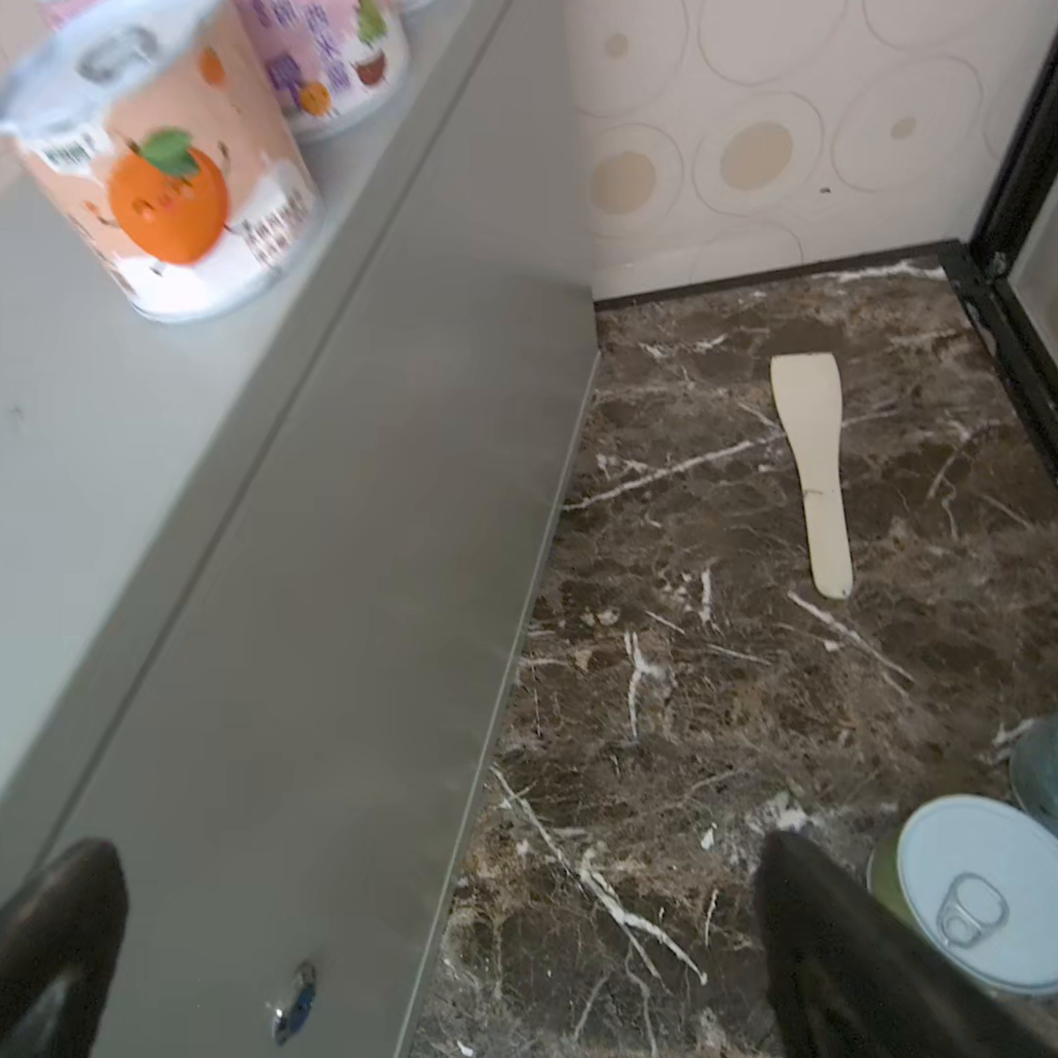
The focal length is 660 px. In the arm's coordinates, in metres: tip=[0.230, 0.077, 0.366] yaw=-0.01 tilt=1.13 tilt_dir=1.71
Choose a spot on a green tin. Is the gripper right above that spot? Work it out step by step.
Green tin: pixel (992, 891)
Where the gripper would land: (618, 978)
Gap right in the image ~ 0.179 m
Gap up in the image ~ 0.026 m
Image right, in the arm's axes = (cos(yaw), sin(yaw)) = (cos(-0.01), sin(-0.01)) = (1.000, -0.010)
Image up, in the arm's axes = (-sin(yaw), cos(yaw)) = (0.010, 1.000)
Move = gap right * image right + gap up * image up = 0.179 * (1.000, -0.010) + 0.026 * (0.010, 1.000) = (0.179, 0.024) m
New position = tip + move = (0.230, 0.077) + (0.179, 0.024) = (0.409, 0.101) m
Length of the move = sqrt(0.179**2 + 0.024**2) = 0.181 m
Lined up (within 0.02 m)? 0.181 >= 0.02, so no
